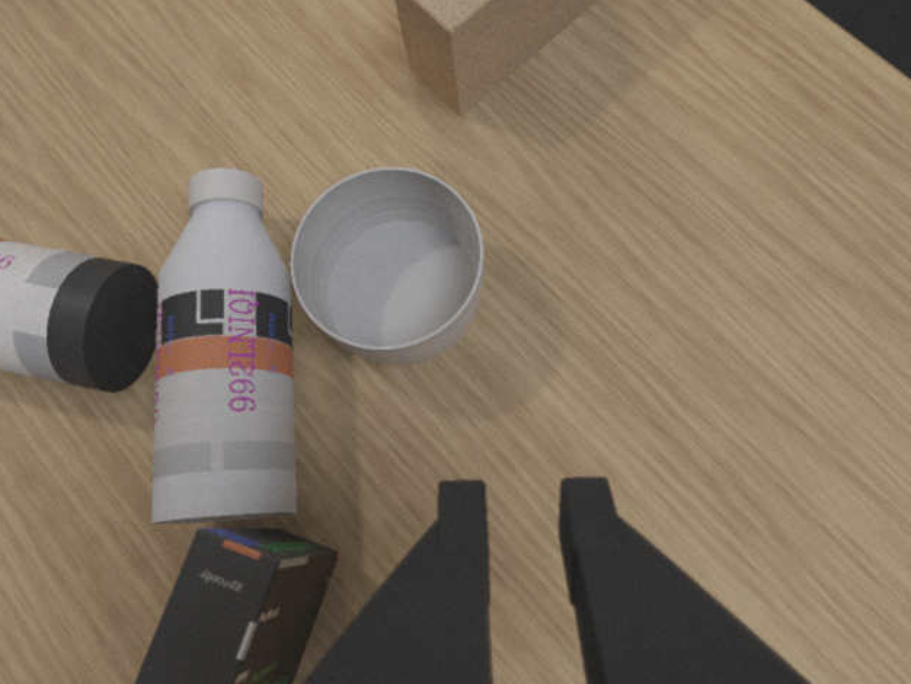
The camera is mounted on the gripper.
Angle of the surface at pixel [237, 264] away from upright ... 59 deg
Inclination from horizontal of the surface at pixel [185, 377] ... 12 deg
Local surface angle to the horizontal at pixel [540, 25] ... 90 deg
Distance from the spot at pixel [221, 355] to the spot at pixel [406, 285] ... 3 inches
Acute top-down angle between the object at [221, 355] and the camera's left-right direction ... 85 deg
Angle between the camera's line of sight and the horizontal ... 75 deg
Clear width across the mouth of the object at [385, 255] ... 3 inches
